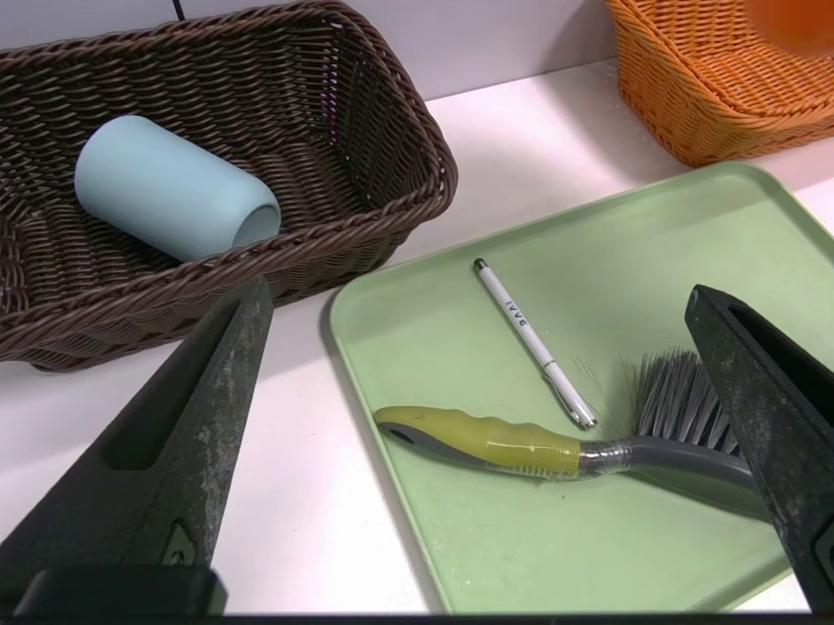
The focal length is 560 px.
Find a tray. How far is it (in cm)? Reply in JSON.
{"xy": [599, 545], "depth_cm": 30.9}
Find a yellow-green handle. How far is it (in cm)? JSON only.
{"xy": [491, 444], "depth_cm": 30.7}
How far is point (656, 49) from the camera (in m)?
0.418
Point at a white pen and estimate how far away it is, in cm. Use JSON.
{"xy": [576, 406], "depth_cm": 34.3}
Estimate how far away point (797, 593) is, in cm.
30.3
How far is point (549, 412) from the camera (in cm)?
34.8
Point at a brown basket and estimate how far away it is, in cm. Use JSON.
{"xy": [696, 79], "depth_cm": 40.0}
